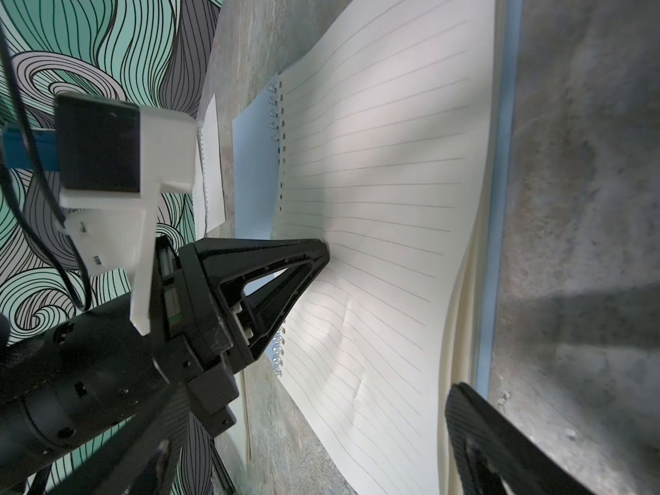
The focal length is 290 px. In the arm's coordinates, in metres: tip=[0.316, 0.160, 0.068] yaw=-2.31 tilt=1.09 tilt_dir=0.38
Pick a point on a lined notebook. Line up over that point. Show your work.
Lined notebook: pixel (384, 98)
Where the gripper would land: (438, 354)
Error right in the image ≈ -0.032 m
Error up in the image ≈ 0.113 m
Image right, in the arm's axes = (cos(yaw), sin(yaw)) = (cos(-2.31), sin(-2.31)) = (-0.674, -0.739)
Image up, in the arm's axes = (-sin(yaw), cos(yaw)) = (0.739, -0.674)
Move = error right × image right + error up × image up = -0.032 × (-0.674, -0.739) + 0.113 × (0.739, -0.674) = (0.105, -0.053) m
Target = tip + move = (0.316, 0.160) + (0.105, -0.053) = (0.421, 0.107) m
Length of the move = √(0.105² + (-0.053)²) = 0.118 m
Already lined up (within 0.02 m)? 0.118 ≥ 0.02, so no
